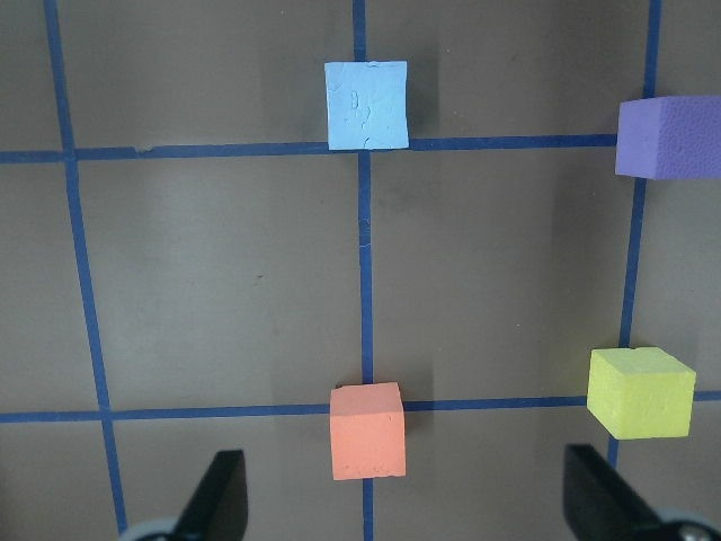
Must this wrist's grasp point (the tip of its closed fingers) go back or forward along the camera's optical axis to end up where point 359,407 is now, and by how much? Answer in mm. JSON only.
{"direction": "forward", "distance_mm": 278}

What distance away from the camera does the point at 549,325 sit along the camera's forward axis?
1.553ft

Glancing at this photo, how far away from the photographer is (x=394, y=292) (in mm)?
464

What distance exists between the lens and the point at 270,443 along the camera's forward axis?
49.5 centimetres

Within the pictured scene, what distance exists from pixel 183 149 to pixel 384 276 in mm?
200

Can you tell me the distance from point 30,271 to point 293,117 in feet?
0.87

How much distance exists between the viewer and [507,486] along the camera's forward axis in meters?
0.51

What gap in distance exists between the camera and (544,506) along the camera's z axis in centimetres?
51.6

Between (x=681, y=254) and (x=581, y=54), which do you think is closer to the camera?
(x=581, y=54)

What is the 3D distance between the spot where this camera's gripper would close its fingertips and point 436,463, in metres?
0.37

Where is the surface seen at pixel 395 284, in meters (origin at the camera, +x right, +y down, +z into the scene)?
(0.029, 0.012, 0.462)

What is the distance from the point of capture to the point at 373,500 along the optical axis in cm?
51.1

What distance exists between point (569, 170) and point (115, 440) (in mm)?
477

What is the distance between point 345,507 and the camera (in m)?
0.51

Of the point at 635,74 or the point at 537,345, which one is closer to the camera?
the point at 635,74

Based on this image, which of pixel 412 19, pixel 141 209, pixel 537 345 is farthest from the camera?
pixel 537 345

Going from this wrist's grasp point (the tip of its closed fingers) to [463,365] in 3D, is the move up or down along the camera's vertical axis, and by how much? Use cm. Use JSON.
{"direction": "down", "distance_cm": 3.0}

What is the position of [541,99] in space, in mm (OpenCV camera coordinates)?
(146, -140, 429)

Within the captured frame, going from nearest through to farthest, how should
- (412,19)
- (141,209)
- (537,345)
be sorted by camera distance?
(412,19) < (141,209) < (537,345)

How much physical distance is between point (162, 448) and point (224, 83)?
335mm

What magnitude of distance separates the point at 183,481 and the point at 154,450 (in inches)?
1.64

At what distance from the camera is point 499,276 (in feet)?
1.52

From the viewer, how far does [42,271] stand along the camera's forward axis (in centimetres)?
45.4

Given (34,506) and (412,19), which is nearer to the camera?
(412,19)

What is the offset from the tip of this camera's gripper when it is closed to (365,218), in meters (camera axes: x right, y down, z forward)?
(-0.009, -0.103, 0.288)

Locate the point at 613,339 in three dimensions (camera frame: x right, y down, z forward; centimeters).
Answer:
(22.8, 6.3, 47.8)

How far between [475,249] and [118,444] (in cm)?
37.7
